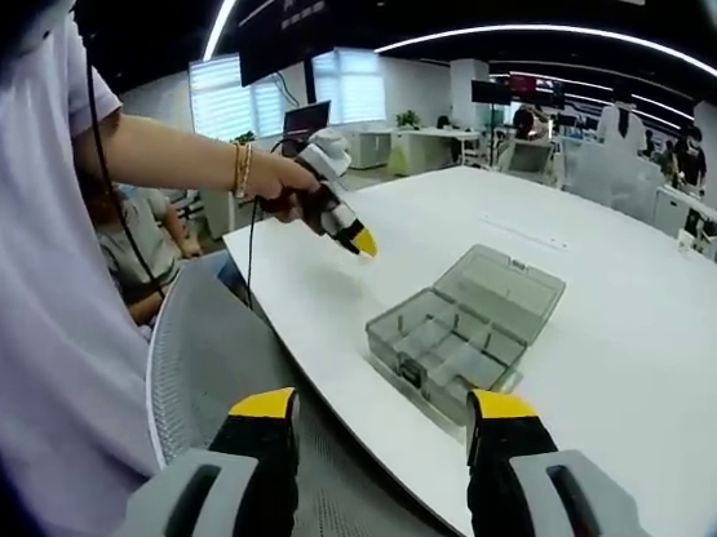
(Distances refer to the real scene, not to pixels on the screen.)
distance point (354, 205) to point (397, 43) = 4.86 m
shallower of point (321, 80) and point (354, 205) = point (354, 205)
depth at point (405, 478) = 0.20 m
measured depth of point (410, 45) = 4.13 m
farthest of point (521, 239) and point (566, 169) = point (566, 169)
point (397, 43) camera depth = 3.66 m
